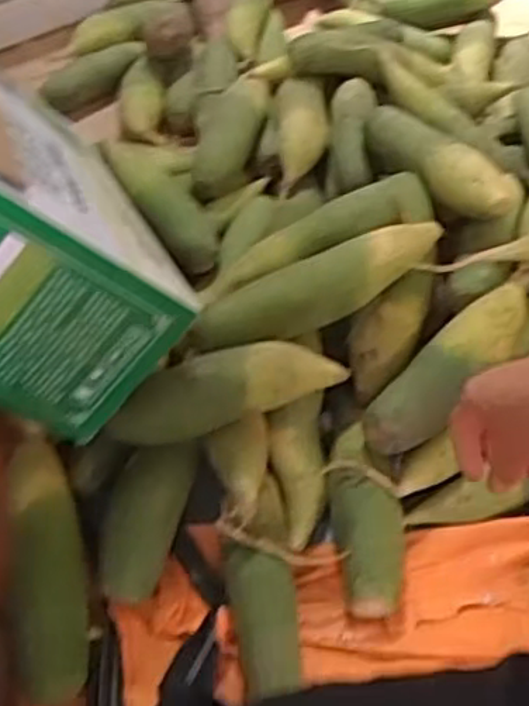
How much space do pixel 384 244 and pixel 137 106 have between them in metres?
0.46

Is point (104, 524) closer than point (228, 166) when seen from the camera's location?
Yes

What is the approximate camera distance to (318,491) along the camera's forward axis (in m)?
0.73

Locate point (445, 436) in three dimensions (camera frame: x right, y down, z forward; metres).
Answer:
(0.152, 0.069, 0.720)

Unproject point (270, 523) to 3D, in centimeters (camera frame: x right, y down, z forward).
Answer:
(0.5, 13.9, 71.0)

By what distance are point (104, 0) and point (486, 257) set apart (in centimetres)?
83.2

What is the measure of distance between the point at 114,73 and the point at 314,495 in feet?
2.41

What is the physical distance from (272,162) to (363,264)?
1.031ft

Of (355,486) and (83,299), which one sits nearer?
(83,299)

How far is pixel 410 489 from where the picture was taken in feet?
2.36

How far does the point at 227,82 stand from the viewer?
3.537 ft

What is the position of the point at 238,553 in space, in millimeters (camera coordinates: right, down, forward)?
(-20, 156, 679)

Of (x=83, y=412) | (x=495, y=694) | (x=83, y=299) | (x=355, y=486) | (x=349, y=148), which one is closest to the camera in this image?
(x=495, y=694)

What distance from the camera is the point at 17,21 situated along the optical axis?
4.023ft

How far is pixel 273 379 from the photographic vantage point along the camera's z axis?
0.66m

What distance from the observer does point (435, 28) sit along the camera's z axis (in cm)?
126.5

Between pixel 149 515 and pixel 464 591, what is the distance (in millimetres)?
265

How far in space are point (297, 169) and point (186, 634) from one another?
51.9 cm

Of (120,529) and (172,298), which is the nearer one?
(172,298)

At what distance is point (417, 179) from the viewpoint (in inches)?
32.74

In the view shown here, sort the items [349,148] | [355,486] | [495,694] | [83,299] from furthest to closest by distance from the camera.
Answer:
[349,148]
[355,486]
[83,299]
[495,694]

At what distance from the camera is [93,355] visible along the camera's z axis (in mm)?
614

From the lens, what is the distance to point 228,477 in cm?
69.7
